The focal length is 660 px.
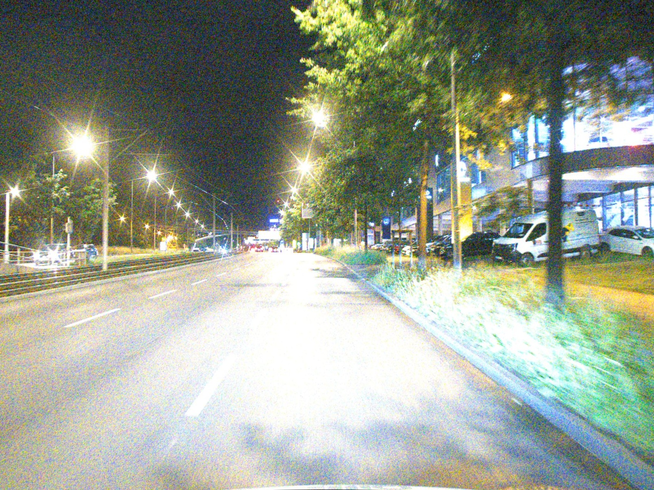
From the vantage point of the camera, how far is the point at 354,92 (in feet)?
62.7

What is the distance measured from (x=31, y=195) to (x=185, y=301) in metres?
54.0

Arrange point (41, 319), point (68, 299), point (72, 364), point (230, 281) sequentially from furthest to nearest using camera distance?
point (230, 281) → point (68, 299) → point (41, 319) → point (72, 364)

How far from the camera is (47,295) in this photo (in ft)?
57.8

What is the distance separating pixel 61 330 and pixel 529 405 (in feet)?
26.3

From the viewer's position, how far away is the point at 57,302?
15588 millimetres

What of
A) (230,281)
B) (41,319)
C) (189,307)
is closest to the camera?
(41,319)

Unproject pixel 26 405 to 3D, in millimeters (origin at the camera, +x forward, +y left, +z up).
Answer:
(6092, 2777, -1414)

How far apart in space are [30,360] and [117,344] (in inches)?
61.5

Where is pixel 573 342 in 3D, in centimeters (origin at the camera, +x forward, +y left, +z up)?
(753, -280, -106)

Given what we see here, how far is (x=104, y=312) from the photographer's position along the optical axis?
13.5 m

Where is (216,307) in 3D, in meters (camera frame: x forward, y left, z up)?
(15.08, 2.51, -1.36)

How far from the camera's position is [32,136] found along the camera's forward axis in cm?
6514

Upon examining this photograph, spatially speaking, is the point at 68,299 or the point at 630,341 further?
the point at 68,299

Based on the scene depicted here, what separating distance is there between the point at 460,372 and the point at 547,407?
5.83 feet

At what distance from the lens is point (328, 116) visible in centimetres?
2340

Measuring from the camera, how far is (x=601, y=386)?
18.8ft

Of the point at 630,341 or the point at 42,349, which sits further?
the point at 42,349

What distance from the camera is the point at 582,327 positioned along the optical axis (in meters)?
8.05

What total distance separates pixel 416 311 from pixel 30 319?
24.9ft

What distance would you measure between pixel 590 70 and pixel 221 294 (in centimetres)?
1132

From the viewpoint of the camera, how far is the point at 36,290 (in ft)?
64.7

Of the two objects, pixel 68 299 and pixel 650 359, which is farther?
pixel 68 299
